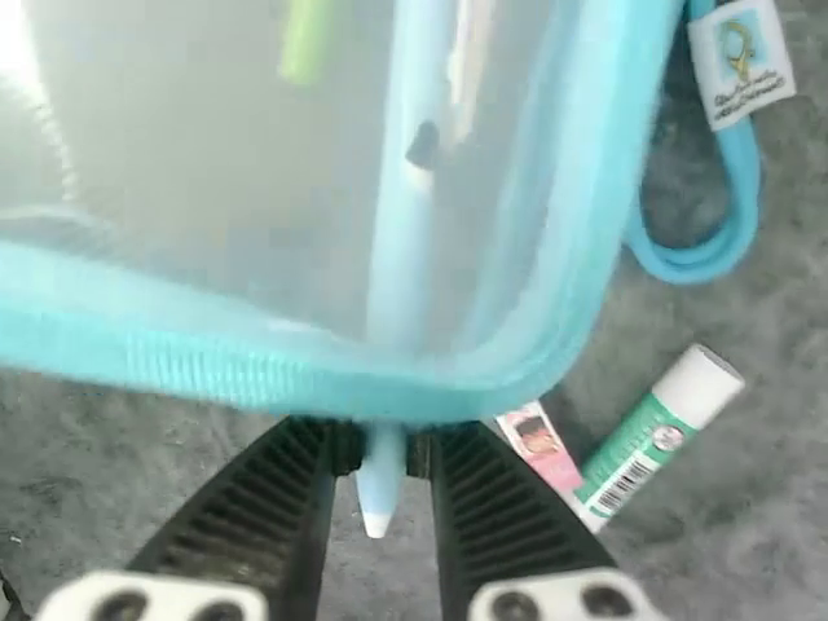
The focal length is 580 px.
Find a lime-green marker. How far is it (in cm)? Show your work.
Location: (304, 39)
Edges: (283, 38), (327, 45)
Size in the image = sqrt((327 - 283)^2 + (45 - 38)^2) = 45 px
True size ≈ 1.2 cm
Distance = focal length * true size / size in the image = 580 * 1.2 / 45 = 15.5 cm
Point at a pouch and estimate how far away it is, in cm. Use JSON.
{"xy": [194, 194], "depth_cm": 15.6}
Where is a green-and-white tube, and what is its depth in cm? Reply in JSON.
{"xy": [657, 437], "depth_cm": 19.8}
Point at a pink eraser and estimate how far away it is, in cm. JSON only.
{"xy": [537, 440], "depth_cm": 20.0}
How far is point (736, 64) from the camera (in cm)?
16.6
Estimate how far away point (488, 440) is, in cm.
11.0
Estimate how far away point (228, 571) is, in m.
0.08
